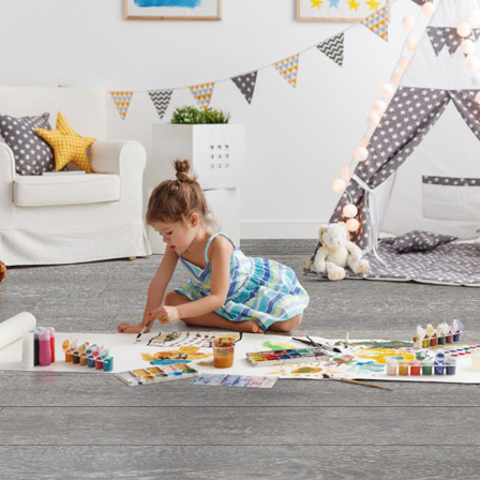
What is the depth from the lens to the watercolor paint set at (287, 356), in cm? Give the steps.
Edge pixels: (246, 360), (328, 353)
True size across the line of sight ≈ 21.3 cm
Size in the image = √((328 − 246)² + (360 − 353)²) = 82 px
Focal length ≈ 990 px
Depth = focal length × true size / size in the image = 990 × 21.3 / 82 = 257.2 cm
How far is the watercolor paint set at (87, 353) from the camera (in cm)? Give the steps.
Edge pixels: (62, 349), (113, 360)
True size across the line of sight ≈ 13.6 cm
Size in the image = √((113 − 62)² + (360 − 349)²) = 52 px
Depth = focal length × true size / size in the image = 990 × 13.6 / 52 = 258.9 cm
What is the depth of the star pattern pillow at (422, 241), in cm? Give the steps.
Edge pixels: (387, 243), (457, 238)
True size across the line of sight ≈ 33.3 cm
Size in the image = √((457 − 387)² + (243 − 238)²) = 70 px
Depth = focal length × true size / size in the image = 990 × 33.3 / 70 = 471.0 cm
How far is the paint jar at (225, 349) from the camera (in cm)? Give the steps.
Edge pixels: (224, 334), (224, 368)
True size across the line of sight ≈ 8.8 cm
Size in the image = 368 − 334 = 34 px
Depth = focal length × true size / size in the image = 990 × 8.8 / 34 = 256.2 cm
